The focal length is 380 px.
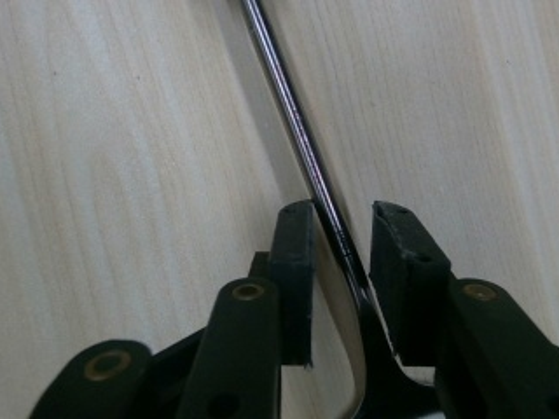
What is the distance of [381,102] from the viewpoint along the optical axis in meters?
0.118

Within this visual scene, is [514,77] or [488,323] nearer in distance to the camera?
[488,323]

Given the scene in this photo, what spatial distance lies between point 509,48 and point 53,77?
0.143 meters

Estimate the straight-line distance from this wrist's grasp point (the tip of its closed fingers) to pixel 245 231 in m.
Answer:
0.029

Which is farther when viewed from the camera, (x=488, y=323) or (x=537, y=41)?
(x=537, y=41)

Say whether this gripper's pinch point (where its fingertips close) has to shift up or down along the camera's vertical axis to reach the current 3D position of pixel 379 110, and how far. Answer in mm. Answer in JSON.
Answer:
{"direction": "up", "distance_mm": 38}

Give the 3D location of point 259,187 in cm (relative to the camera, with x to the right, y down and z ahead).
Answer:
(-0.6, -0.7, 11.8)

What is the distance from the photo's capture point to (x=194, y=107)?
0.385ft

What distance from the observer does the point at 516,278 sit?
122 mm

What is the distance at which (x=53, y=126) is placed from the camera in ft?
0.383

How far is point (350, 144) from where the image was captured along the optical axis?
0.119 metres

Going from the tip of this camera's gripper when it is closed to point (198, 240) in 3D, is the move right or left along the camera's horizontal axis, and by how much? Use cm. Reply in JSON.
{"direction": "left", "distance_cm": 4.3}

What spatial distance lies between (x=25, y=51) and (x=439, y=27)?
0.413ft

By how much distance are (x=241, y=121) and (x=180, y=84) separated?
0.069 feet

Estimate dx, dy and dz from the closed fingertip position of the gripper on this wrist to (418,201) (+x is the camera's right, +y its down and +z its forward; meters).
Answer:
(0.027, -0.009, 0.008)

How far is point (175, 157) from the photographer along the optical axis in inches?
4.63

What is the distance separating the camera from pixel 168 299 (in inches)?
4.70

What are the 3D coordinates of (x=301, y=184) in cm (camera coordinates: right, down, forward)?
(0.7, -0.8, 11.9)

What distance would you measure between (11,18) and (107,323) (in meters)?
0.094

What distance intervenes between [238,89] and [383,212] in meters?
0.060

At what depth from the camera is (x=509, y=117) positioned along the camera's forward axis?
11.9 cm

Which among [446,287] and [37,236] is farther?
[37,236]

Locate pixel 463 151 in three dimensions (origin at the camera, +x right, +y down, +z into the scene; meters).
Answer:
(0.060, -0.019, 0.119)

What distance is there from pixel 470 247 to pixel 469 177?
0.023m

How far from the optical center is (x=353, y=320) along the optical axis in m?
0.110
